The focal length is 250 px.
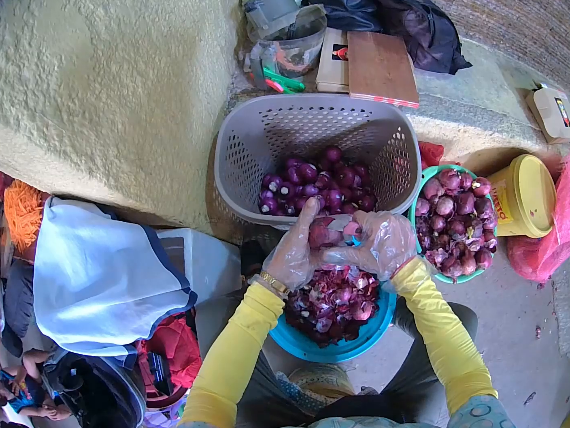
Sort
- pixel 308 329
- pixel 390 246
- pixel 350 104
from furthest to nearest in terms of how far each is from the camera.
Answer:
pixel 308 329, pixel 350 104, pixel 390 246

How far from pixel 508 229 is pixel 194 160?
101.5cm

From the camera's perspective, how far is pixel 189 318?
0.450 meters

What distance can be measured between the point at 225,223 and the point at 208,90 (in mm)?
391

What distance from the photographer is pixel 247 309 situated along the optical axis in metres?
0.341

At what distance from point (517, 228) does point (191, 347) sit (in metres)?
1.002

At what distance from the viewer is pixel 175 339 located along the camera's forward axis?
0.444 metres

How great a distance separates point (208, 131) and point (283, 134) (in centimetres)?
24.3

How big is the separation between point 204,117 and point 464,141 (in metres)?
0.762

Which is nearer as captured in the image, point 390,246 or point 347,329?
point 390,246

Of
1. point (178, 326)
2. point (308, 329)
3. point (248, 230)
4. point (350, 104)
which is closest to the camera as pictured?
point (178, 326)

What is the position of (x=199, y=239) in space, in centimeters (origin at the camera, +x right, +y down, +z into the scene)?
(-20.0, 5.6, 55.6)

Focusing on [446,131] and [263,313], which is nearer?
[263,313]

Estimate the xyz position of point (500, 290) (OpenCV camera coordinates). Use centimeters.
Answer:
(90.1, 31.7, 72.8)

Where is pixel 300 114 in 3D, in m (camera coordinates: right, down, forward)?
(0.035, -0.264, 0.629)

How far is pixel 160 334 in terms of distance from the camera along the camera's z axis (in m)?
0.453

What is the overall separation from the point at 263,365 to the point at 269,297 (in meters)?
0.152

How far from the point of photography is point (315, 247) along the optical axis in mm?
379

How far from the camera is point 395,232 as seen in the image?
344 millimetres

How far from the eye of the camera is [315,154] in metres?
0.818

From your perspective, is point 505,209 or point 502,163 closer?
point 505,209

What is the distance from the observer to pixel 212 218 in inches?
25.80

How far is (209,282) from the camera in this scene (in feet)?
1.932
